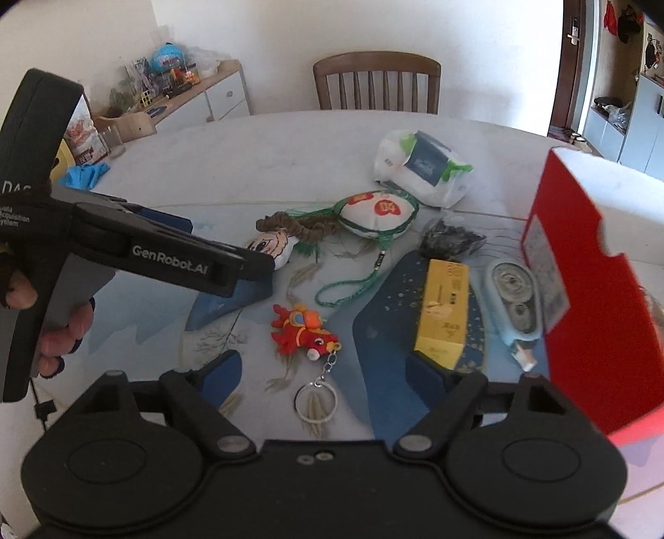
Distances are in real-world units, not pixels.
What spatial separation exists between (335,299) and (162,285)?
0.177 metres

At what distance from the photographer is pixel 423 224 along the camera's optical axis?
11.55 inches

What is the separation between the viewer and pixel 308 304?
24.7 centimetres

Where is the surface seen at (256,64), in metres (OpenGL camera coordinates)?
(-0.280, 0.876, -0.996)

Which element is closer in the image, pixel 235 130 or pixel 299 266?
pixel 299 266

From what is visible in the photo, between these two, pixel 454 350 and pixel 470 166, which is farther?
pixel 470 166

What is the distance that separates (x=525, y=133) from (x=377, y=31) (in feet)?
2.538

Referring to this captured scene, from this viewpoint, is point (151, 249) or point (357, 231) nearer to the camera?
point (151, 249)

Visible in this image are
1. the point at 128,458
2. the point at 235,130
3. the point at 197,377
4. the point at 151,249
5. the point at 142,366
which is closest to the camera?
the point at 128,458

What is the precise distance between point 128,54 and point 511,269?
1.354m

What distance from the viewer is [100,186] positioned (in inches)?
19.44

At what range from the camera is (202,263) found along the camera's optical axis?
0.145 m

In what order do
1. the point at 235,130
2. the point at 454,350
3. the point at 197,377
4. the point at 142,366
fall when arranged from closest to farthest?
the point at 197,377 → the point at 454,350 → the point at 142,366 → the point at 235,130

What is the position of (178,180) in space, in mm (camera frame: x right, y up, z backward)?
(-231, 159, -426)

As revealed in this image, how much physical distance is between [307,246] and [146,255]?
0.581ft

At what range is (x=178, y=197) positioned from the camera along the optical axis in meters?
0.390

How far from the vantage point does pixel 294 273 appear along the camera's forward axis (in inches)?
10.66

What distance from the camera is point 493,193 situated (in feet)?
1.043

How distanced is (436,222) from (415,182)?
0.057 metres

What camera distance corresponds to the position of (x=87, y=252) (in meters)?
0.105

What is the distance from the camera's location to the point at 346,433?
179 mm

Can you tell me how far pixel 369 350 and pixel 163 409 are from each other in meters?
0.160

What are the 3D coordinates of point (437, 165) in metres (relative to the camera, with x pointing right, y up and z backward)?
(0.116, 0.122, -0.290)
